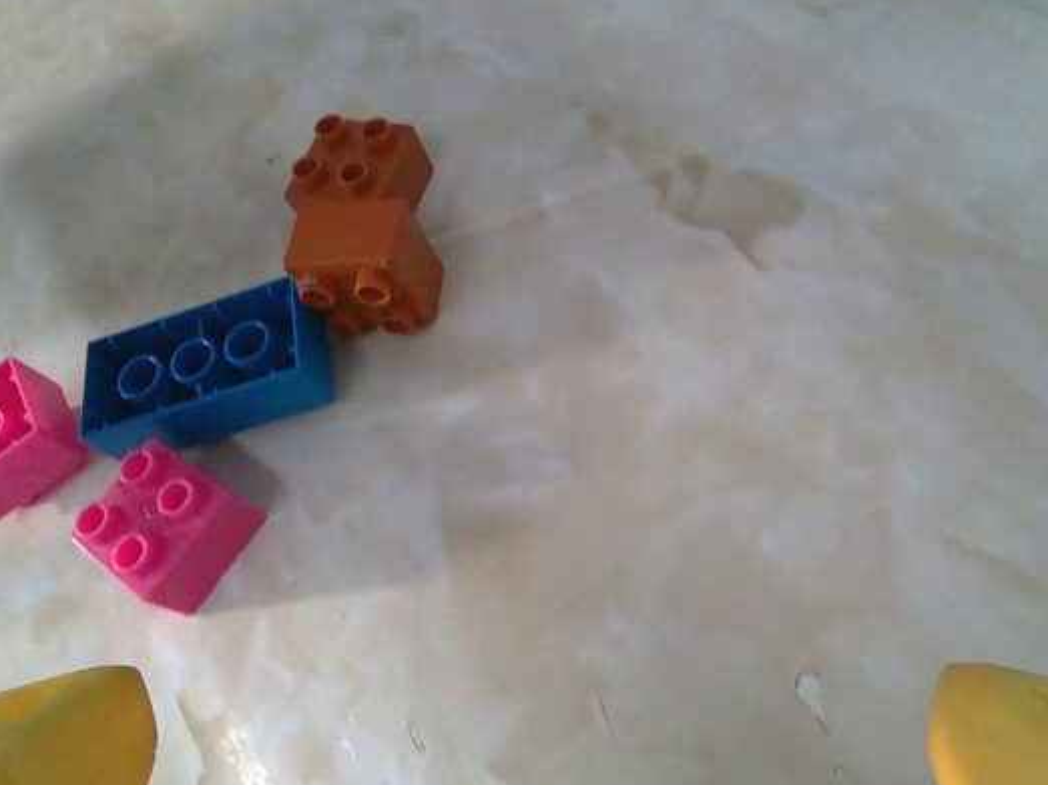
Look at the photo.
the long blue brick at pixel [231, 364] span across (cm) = 3.6
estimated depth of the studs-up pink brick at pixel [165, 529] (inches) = 7.6
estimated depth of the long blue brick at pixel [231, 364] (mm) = 213
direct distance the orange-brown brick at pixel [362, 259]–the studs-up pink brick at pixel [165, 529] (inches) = 3.2
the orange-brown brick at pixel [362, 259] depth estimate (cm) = 19.8
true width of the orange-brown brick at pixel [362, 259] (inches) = 1.7
